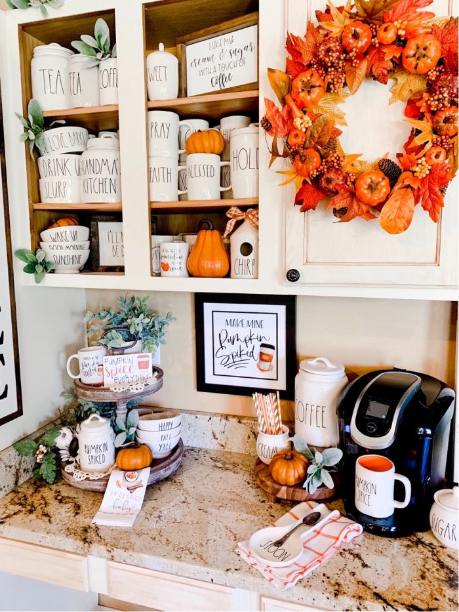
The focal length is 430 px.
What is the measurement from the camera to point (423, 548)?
3.38 feet

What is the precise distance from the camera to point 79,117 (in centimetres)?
129

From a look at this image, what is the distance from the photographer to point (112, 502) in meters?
1.20

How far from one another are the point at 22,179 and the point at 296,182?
2.73 ft

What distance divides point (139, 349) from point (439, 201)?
0.96m

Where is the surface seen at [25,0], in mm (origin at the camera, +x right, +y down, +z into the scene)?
(-571, -855, 1216)

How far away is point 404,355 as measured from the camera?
1.32 m

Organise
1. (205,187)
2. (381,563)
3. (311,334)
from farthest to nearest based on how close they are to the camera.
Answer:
(311,334), (205,187), (381,563)

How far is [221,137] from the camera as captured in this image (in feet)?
3.97

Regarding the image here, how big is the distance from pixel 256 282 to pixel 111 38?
0.89 m

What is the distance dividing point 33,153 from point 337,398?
3.83ft

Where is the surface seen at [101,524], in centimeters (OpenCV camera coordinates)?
(-33, 57, 113)

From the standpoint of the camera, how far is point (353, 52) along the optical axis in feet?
3.13

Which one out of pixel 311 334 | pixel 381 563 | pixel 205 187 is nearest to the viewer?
pixel 381 563

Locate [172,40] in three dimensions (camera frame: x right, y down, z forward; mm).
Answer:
(-176, -814, 1333)

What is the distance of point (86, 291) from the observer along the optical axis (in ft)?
5.41

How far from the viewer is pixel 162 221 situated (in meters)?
1.48

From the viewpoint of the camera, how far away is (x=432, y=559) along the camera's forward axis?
3.26 feet

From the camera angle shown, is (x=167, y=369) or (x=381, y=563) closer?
(x=381, y=563)

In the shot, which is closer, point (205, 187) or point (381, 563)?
point (381, 563)

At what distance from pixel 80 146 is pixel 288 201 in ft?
2.23

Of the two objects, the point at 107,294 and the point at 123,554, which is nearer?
the point at 123,554

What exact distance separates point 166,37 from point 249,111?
0.35m
